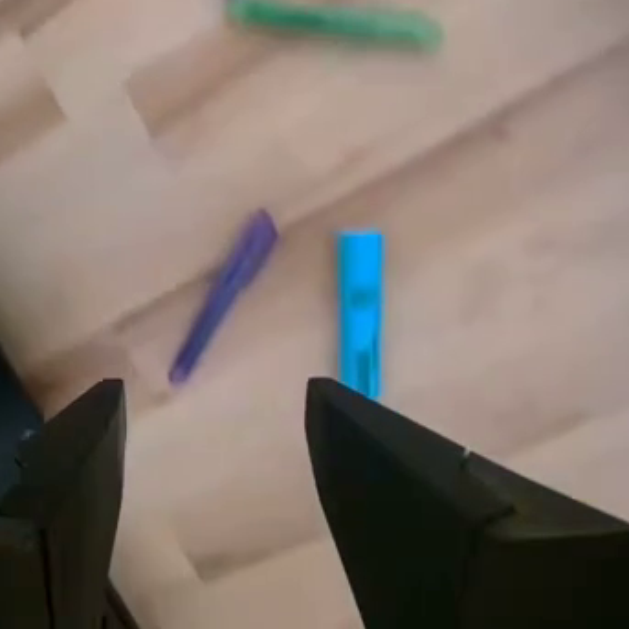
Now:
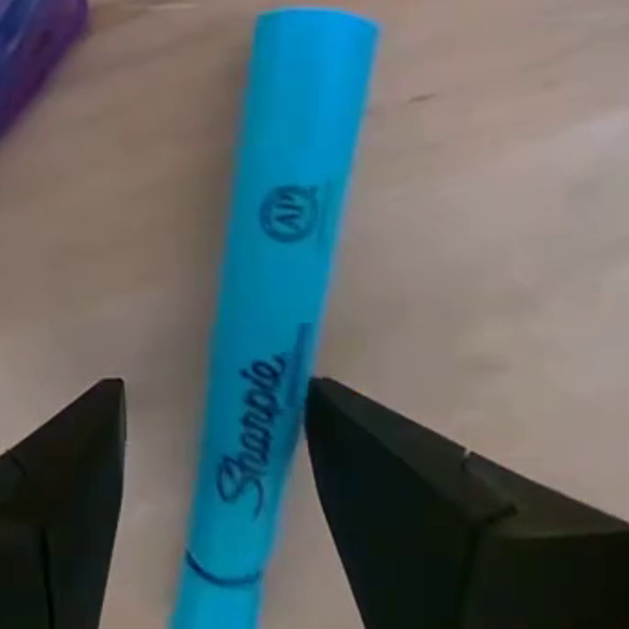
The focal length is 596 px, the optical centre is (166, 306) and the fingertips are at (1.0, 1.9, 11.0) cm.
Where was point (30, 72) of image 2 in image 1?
[258, 259]
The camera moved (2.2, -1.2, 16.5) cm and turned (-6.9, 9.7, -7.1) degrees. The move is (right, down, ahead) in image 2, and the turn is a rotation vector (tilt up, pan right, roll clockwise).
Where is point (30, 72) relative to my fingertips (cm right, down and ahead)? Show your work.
Same point in image 1: (258, 259)
Lens distortion: small
Without the rotation = (258, 259) rotated by (6.9, -9.7, 7.1) degrees = (167, 192)
Disparity in x = 167 - 30 = 137 px
Pixels from centre = 167 - 166 = 1 px
Depth = (focal length × move right - pixels from centre × move ahead) / disparity = (596 × 2.2 - 1 × 16.5) / 137 = (1311.2 - 16.5) / 137 = 1294.7 / 137 = 9.5 cm
Right of the camera = (x - centre x) × depth / focal length = (30 - 166) × 9.5 / 596 = -2.2 cm
Down from the camera = (y - centre y) × depth / focal length = (72 - 306) × 9.5 / 596 = -3.7 cm
From the fingertips = (right, down, depth) - fingertips = (-2.2, -3.7, 9.5) - (1.0, 1.9, 11.0) = (-3.2, -5.6, -1.5) cm
Between the fingers? no
